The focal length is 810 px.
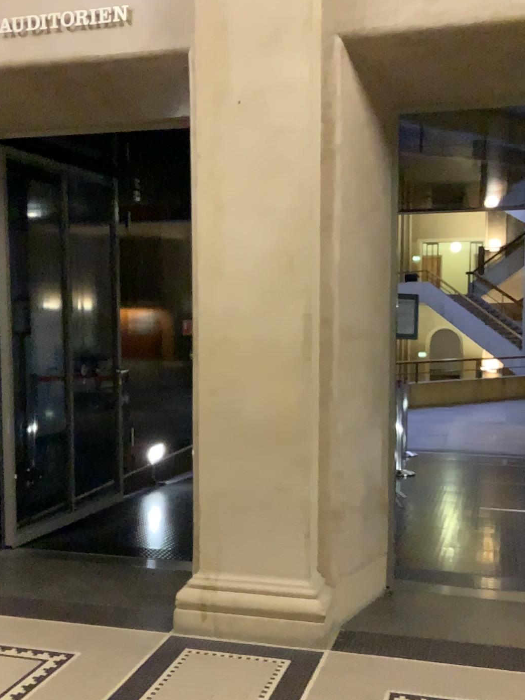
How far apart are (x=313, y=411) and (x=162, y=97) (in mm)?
1851

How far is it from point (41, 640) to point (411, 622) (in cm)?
169

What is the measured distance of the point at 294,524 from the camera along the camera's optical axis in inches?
143

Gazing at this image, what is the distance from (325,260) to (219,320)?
21.8 inches

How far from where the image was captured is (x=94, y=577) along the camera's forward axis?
176 inches

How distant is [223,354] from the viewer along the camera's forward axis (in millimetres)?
3698

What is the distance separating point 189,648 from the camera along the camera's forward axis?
11.4 ft

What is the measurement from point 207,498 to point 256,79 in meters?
1.91

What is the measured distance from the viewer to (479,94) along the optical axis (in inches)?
154

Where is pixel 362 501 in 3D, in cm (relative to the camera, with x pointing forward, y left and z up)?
(401, -50, -76)

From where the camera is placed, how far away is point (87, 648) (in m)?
3.51

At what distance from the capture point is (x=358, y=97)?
3.87 m

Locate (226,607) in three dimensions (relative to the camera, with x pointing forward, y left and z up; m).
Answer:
(3.69, 0.16, -1.18)

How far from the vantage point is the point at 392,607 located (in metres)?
3.97

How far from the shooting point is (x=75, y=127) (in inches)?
181

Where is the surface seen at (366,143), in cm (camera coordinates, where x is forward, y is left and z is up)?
(397, -51, 101)

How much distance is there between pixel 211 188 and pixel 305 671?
2117 millimetres
